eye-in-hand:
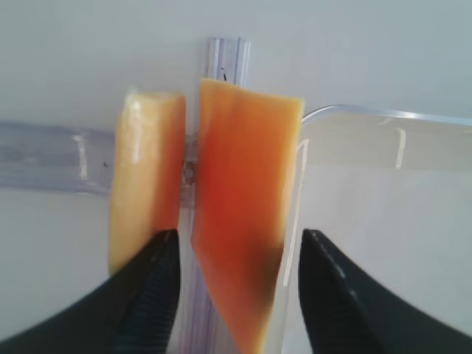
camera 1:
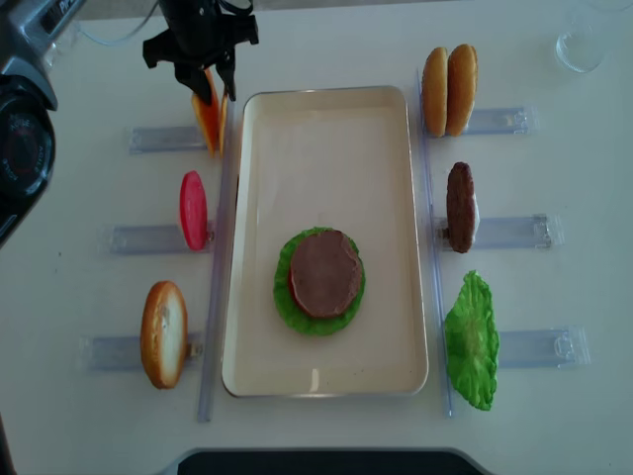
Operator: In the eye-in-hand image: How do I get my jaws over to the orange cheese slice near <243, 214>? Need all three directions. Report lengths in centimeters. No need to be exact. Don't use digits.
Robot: Zero centimetres to the right, one centimetre up, zero centimetres forward
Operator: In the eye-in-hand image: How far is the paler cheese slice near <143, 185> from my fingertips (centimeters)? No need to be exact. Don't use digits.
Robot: Four centimetres
